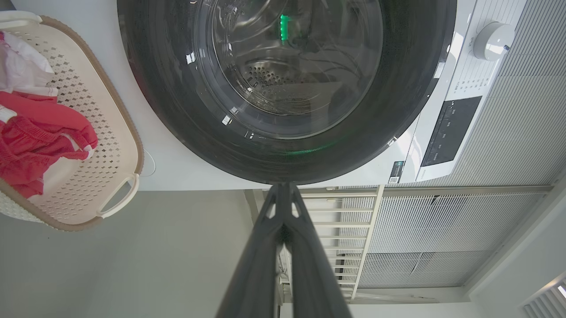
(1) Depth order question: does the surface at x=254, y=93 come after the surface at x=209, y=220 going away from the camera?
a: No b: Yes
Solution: a
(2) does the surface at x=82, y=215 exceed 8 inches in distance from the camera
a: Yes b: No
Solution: a
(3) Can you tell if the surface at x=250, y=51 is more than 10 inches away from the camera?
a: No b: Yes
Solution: b
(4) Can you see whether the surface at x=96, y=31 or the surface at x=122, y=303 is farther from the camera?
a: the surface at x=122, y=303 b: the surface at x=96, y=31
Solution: a
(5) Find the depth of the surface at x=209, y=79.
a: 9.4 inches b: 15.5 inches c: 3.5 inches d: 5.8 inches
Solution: b
